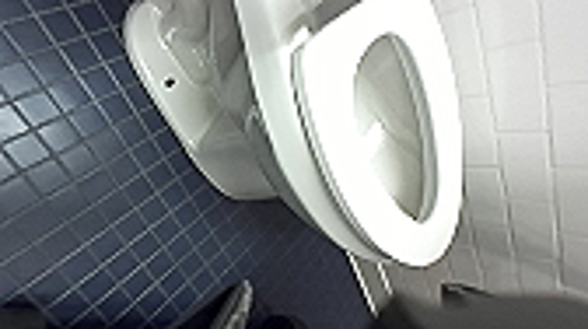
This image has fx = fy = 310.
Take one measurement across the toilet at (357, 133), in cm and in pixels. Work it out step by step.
Real size ≈ 54.7 cm
Edges: (176, 133), (460, 133)
Apparent size = 460 - 176 = 284 px
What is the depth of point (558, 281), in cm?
67.0
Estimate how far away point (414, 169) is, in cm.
57.2
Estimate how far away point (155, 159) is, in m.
0.638
